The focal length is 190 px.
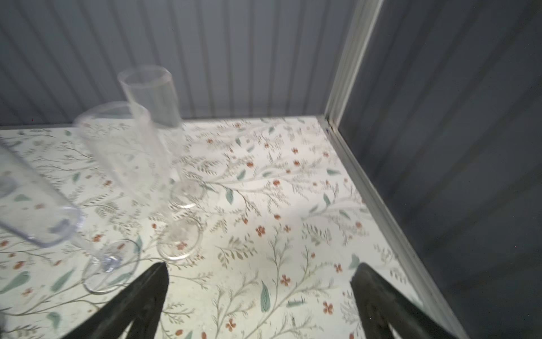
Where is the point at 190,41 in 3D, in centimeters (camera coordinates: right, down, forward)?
(-16.2, -26.8, 44.1)

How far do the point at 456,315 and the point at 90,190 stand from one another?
64.3cm

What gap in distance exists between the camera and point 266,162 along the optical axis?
1.426ft

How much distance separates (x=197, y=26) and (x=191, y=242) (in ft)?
1.385

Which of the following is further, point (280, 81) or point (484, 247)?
point (280, 81)

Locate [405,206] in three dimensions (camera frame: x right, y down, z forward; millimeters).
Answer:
(278, 75, 364)

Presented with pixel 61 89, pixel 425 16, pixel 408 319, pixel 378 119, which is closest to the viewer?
pixel 408 319

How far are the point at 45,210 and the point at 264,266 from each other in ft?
0.838

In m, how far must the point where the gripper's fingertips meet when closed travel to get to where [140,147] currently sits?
0.141

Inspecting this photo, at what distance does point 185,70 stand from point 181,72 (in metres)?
0.014

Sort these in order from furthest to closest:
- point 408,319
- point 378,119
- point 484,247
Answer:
point 378,119 > point 484,247 > point 408,319

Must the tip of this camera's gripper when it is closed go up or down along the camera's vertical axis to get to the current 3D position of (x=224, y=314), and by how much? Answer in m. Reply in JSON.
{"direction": "down", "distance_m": 0.131}

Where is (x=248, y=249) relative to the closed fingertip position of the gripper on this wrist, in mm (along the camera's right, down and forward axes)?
(-19, 75, 207)

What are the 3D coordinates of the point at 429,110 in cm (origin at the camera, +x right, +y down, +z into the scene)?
(27.7, -8.3, 31.0)

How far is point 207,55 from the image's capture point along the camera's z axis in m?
0.463

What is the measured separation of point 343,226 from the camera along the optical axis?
334mm

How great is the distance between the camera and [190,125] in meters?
0.518

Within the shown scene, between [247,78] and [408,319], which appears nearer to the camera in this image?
[408,319]

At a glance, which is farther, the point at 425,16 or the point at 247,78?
the point at 247,78

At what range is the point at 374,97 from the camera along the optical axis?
0.436 metres

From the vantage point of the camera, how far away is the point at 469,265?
0.872ft

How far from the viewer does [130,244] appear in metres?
0.300

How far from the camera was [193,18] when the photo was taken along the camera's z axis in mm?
411

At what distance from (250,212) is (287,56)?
1.242ft

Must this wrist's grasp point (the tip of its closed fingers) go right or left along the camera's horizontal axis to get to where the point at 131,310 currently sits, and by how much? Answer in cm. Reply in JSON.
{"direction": "left", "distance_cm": 4.3}

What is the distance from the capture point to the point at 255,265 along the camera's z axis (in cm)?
28.7

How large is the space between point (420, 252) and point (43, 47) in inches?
33.68
